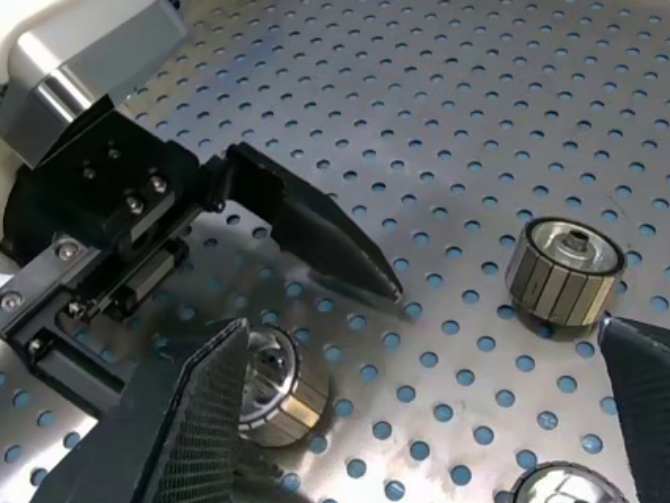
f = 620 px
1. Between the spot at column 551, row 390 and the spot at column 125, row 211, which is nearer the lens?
the spot at column 125, row 211
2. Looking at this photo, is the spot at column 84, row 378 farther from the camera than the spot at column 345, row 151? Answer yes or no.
no
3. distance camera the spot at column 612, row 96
30.5 cm
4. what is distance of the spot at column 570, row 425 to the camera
20.2 cm
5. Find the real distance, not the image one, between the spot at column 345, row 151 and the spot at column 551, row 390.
14.6 cm
